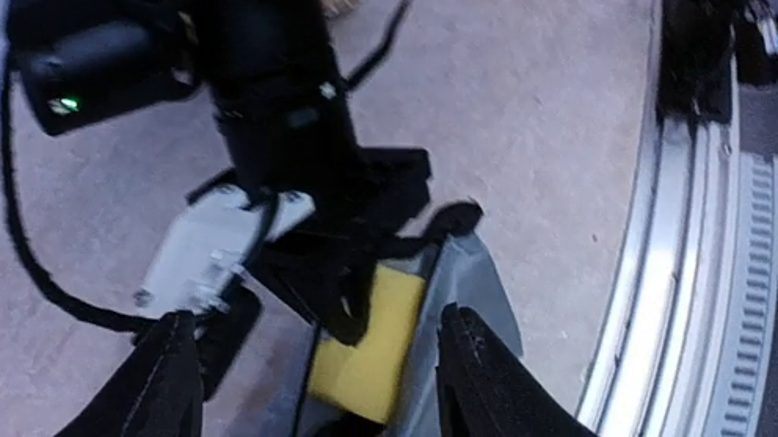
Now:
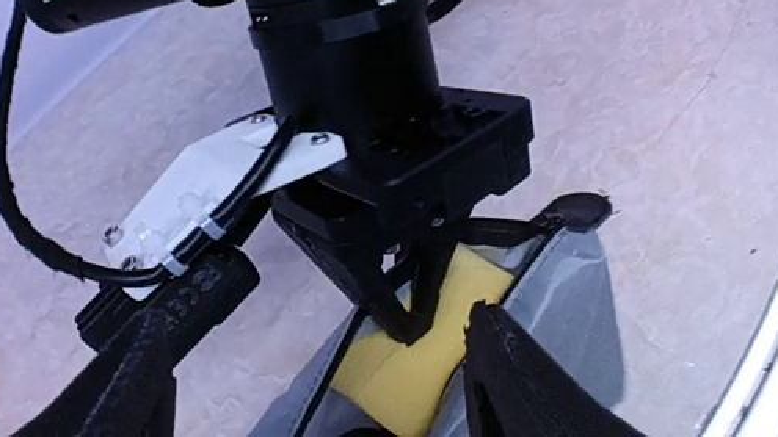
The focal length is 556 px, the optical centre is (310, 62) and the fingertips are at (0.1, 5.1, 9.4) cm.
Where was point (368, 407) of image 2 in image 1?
[342, 401]
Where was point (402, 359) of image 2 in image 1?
[355, 358]
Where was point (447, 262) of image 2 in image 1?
[371, 276]
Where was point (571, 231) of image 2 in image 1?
[456, 236]
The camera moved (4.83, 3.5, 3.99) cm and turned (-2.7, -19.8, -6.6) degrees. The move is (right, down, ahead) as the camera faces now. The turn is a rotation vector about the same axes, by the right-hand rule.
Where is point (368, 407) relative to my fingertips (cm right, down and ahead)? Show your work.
Same point in image 1: (342, 401)
Lens distortion: too large to triangulate
Depth ≈ 19.1 cm
Right of the camera ≈ 2.3 cm
Down from the camera ≈ 13.8 cm
Offset = (right, down, depth) - fingertips = (2.3, 13.8, 19.1) - (0.1, 5.1, 9.4) = (2.2, 8.7, 9.7) cm
Between the fingers? no
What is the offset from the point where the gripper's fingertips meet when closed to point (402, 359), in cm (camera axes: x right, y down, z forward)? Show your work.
Same point in image 1: (355, 358)
Lens distortion: too large to triangulate
Depth ≈ 19.7 cm
Right of the camera ≈ 3.6 cm
Down from the camera ≈ 11.8 cm
Offset = (right, down, depth) - fingertips = (3.6, 11.8, 19.7) - (0.1, 5.1, 9.4) = (3.5, 6.7, 10.3) cm
Between the fingers? no
